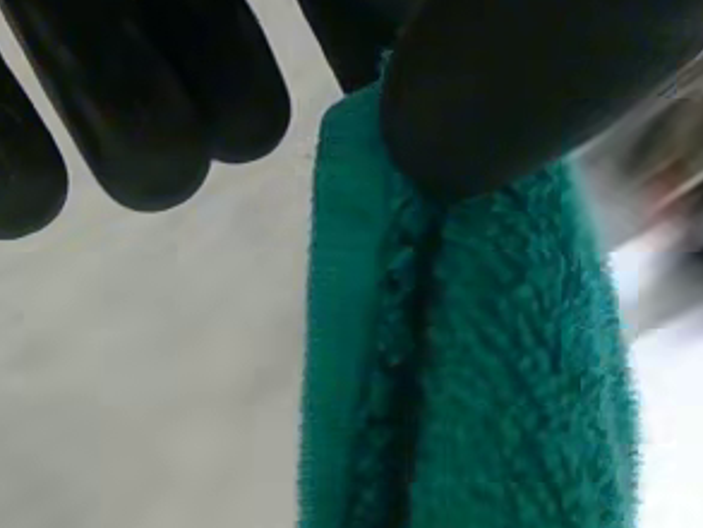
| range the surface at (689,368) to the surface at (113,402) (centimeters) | 37.4 |
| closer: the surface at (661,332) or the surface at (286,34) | surface at (661,332) |
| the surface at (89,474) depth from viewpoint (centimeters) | 59.4 |
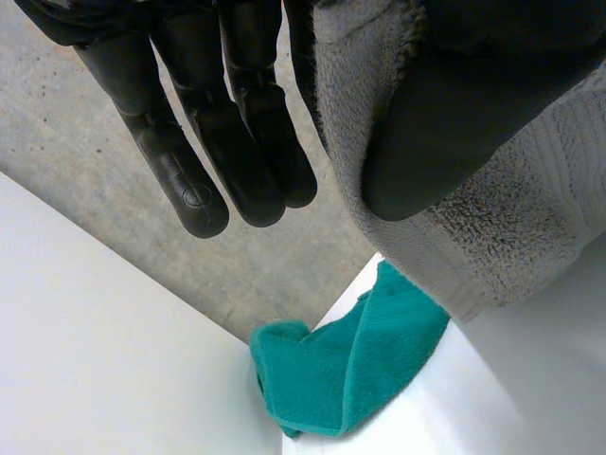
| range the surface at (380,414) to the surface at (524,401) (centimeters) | 14.6 |
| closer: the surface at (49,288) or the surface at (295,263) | surface at (49,288) |
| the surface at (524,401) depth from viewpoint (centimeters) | 22.7 |
